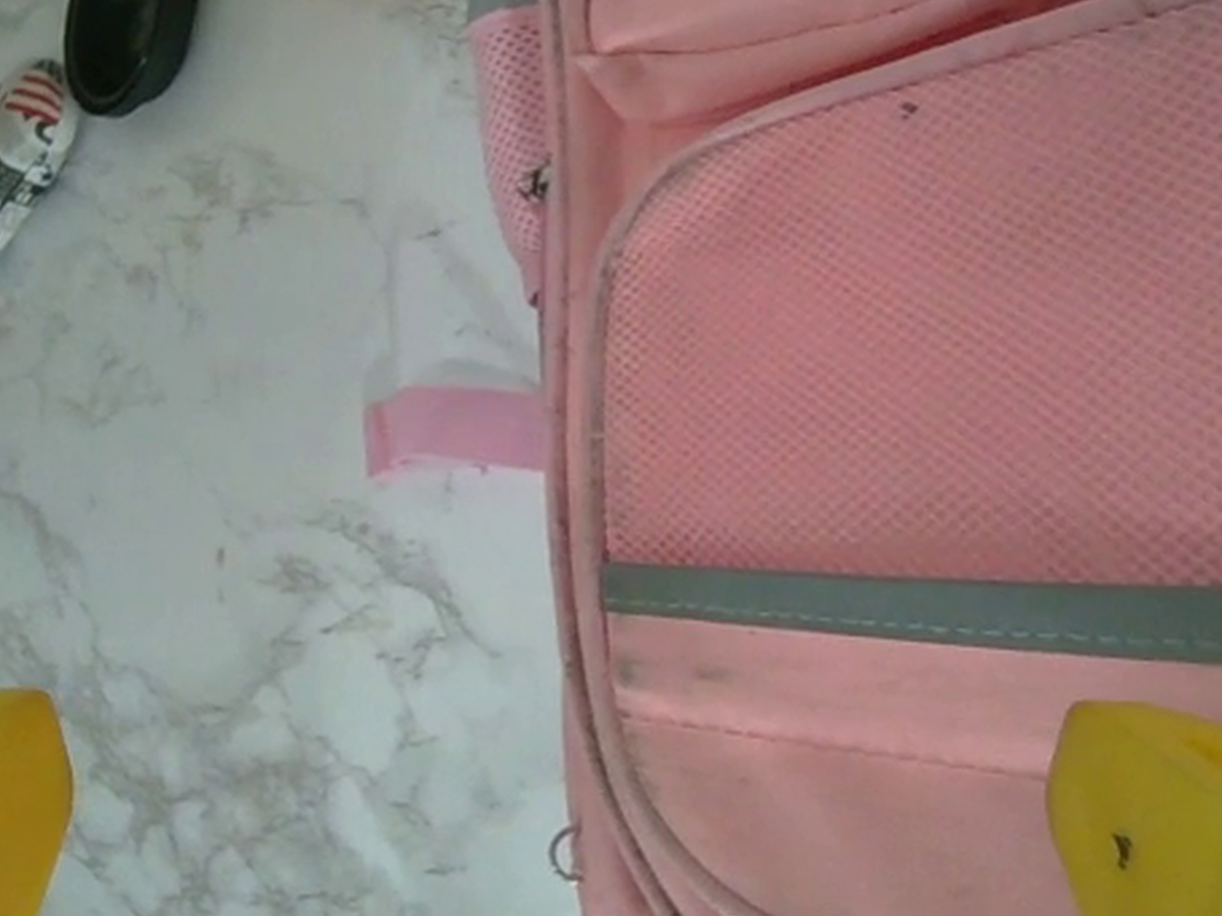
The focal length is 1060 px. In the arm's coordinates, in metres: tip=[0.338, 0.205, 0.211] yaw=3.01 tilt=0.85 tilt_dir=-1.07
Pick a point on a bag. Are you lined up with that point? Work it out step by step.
Bag: at (984, 363)
Going straight down, the gripper lands at: (899, 677)
Error right in the picture ≈ 0.017 m
Error up in the picture ≈ 0.051 m
Picture right, in the arm's axes = (cos(yaw), sin(yaw)) = (cos(3.01), sin(3.01)) = (-0.991, 0.131)
Picture up, in the arm's axes = (-sin(yaw), cos(yaw)) = (-0.131, -0.991)
Move = error right × picture right + error up × picture up = 0.017 × (-0.991, 0.131) + 0.051 × (-0.131, -0.991) = (-0.024, -0.048) m
Target = tip + move = (0.338, 0.205) + (-0.024, -0.048) = (0.314, 0.157) m
Length of the move = √((-0.024)² + (-0.048)²) = 0.054 m
Lined up (within 0.02 m)? 0.054 ≥ 0.02, so no
